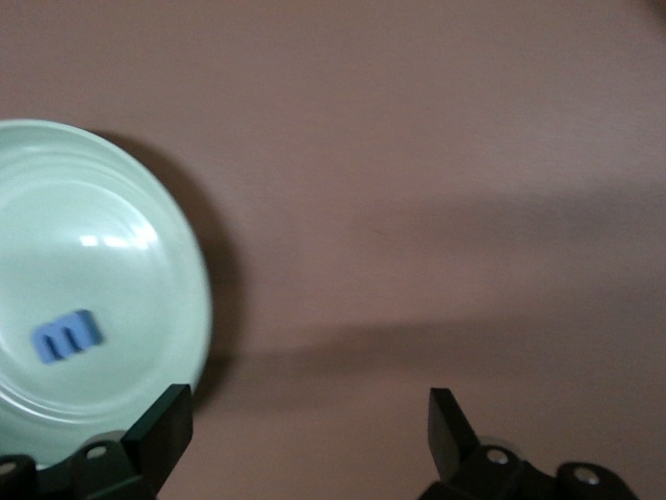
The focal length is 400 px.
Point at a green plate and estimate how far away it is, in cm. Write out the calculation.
Position in the image: (98, 240)
Opposite edges: (105, 141), (105, 431)
Apparent span = 431 - 141 = 290 px
Real span ≈ 17.3 cm
Depth = focal length * real span / apparent span = 400 * 17.3 / 290 = 23.9 cm
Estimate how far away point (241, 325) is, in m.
0.244
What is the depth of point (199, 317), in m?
0.225
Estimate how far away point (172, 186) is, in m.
0.239
